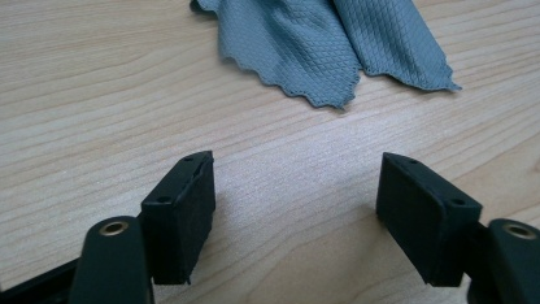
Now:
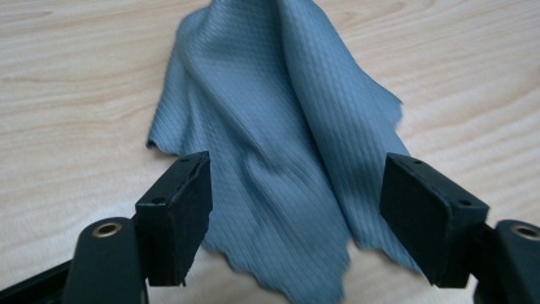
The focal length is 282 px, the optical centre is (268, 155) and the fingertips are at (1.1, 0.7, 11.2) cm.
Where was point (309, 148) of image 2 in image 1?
[326, 3]
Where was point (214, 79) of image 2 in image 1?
out of view
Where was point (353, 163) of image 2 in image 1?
[363, 4]
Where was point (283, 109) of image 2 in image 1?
out of view
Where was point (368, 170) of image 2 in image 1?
[376, 10]
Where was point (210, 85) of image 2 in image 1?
out of view
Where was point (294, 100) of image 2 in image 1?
out of view
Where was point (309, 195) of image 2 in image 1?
[325, 34]
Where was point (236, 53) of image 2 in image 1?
out of view
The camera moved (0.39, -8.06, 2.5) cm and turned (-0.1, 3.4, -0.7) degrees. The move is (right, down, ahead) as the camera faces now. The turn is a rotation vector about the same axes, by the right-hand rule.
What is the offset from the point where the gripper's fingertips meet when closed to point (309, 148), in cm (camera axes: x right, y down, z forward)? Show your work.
In image 1: (326, 3)
Lens distortion: small
With the camera's turn undone = (326, 3) rotated by (0.1, -3.4, 0.7) degrees = (311, 5)
Disparity in y = 5 - 148 = -143 px
Pixels from centre = 5 - 155 = -150 px
Depth = (focal length * move down - pixels from centre * move ahead) / disparity = (282 * (-8.06) - (-150) * 2.5) / (-143) = (-2272.92 - (-375)) / (-143) = -1897.92 / (-143) = 13.3 cm
Right of the camera = (x - centre x) * depth / focal length = (309 - 268) * 13.3 / 282 = 1.9 cm
Down from the camera = (y - centre y) * depth / focal length = (148 - 155) * 13.3 / 282 = -0.3 cm
Offset = (right, down, depth) - fingertips = (1.9, -0.3, 13.3) - (1.1, 0.7, 11.2) = (0.8, -1.0, 2.1) cm
Is that point where the fingertips would close? no
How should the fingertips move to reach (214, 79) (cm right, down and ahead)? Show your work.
In image 1: out of view, so can't triangulate
Depth: about 14.3 cm
Right of the camera = (x - centre x) * depth / focal length = (214 - 268) * 14.3 / 282 = -2.7 cm
Down from the camera = (y - centre y) * depth / focal length = (79 - 155) * 14.3 / 282 = -3.9 cm
Offset = (right, down, depth) - fingertips = (-2.7, -3.9, 14.3) - (1.1, 0.7, 11.2) = (-3.8, -4.6, 3.1) cm
Is that point where the fingertips would close? no
